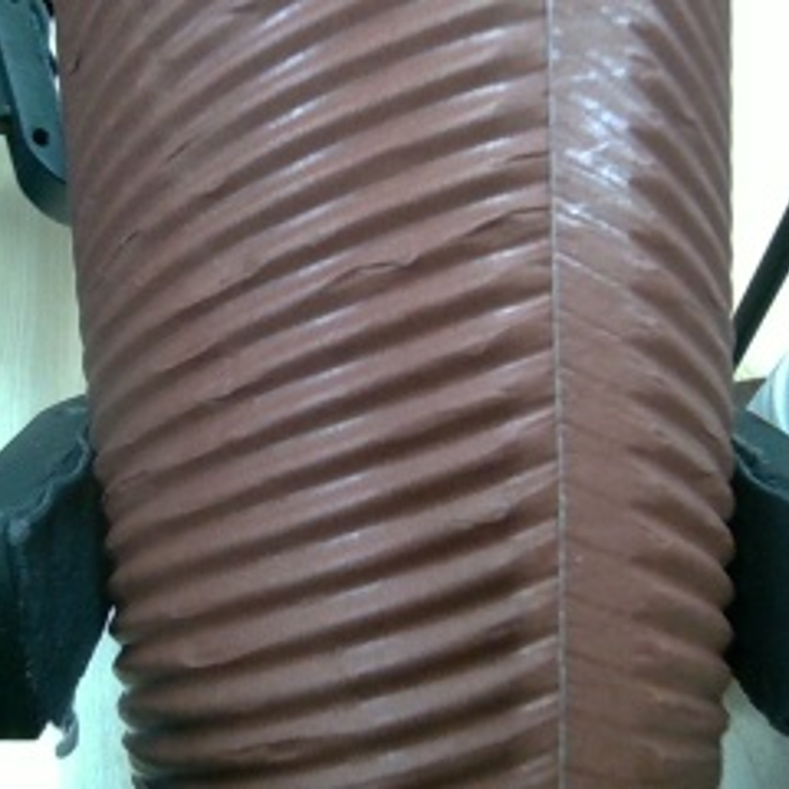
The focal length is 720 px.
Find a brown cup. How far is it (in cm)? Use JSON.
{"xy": [406, 396], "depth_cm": 5.7}
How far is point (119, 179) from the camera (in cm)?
6.6
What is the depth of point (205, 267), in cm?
6.1
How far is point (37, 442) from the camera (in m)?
0.080
